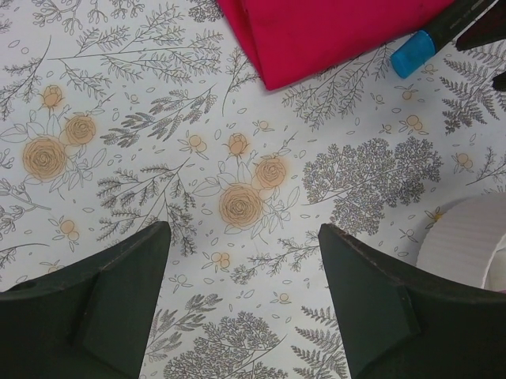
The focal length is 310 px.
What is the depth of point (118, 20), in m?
0.279
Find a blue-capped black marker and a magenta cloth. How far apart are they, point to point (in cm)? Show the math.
Blue-capped black marker: at (429, 39), depth ≈ 26.8 cm
Magenta cloth: at (292, 39), depth ≈ 26.0 cm
Difference across the image ≈ 12.1 cm
Depth difference = 26.8 − 26.0 = 0.8 cm
Straight-line distance = √(difference across the image² + depth difference²) = √(12.1² + 0.8²) = 12.1 cm
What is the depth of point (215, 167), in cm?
28.1
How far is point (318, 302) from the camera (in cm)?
28.4
